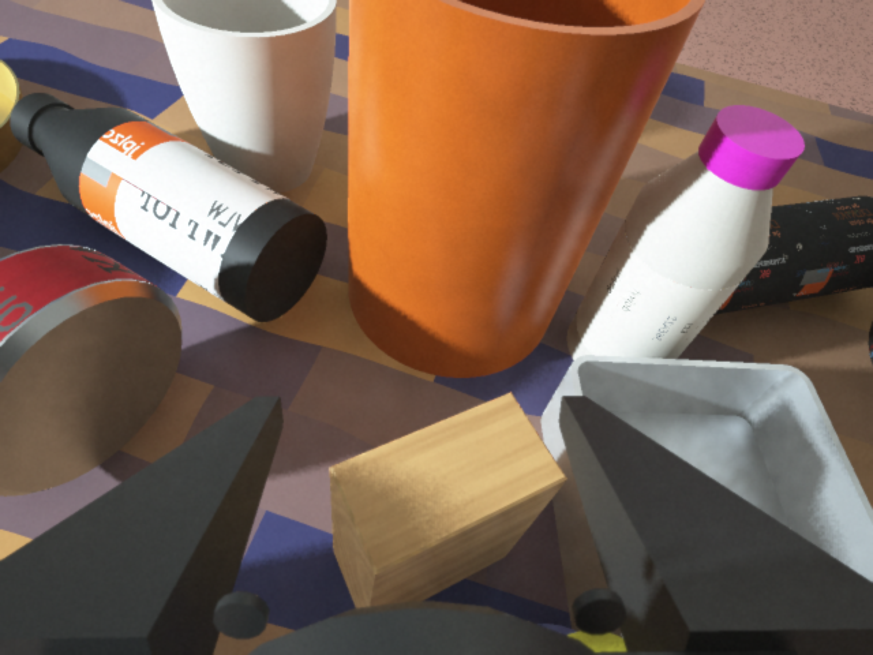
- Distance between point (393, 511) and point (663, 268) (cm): 14.0 cm
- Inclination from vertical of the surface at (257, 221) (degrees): 80°
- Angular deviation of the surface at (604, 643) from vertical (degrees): 90°
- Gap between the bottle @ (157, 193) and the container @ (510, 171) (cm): 1.1 cm
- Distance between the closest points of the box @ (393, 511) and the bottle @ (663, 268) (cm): 8.7 cm
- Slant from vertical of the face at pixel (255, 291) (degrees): 0°
